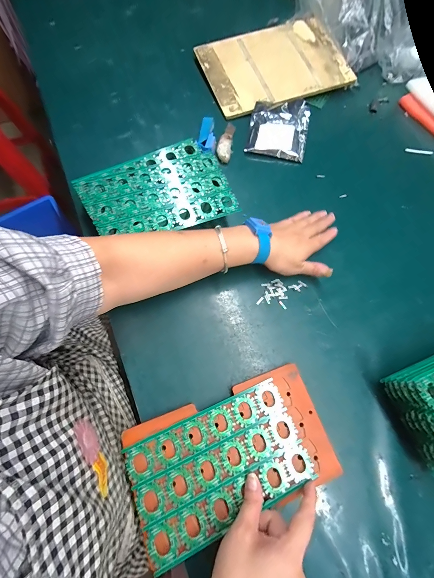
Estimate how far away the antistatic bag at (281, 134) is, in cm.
49.5
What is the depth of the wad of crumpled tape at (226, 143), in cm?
48.5
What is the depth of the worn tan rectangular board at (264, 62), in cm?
55.0
